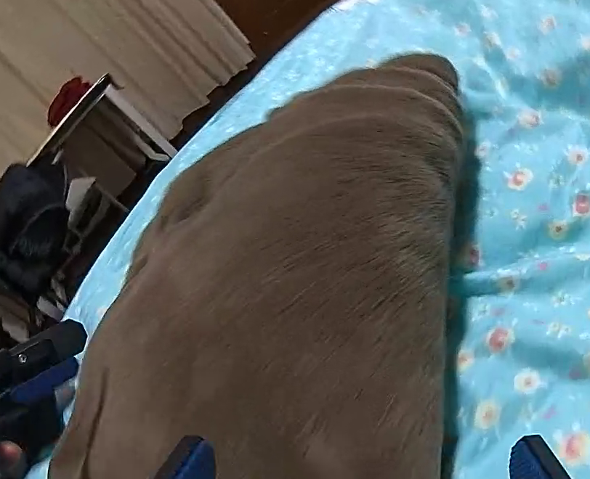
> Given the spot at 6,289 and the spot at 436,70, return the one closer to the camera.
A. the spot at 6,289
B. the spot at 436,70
B.
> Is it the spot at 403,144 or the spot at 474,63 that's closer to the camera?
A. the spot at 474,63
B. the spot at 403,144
B.
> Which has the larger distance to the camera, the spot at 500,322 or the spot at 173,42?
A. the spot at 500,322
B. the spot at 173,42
B.
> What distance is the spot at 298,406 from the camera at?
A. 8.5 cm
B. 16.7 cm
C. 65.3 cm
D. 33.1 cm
B.
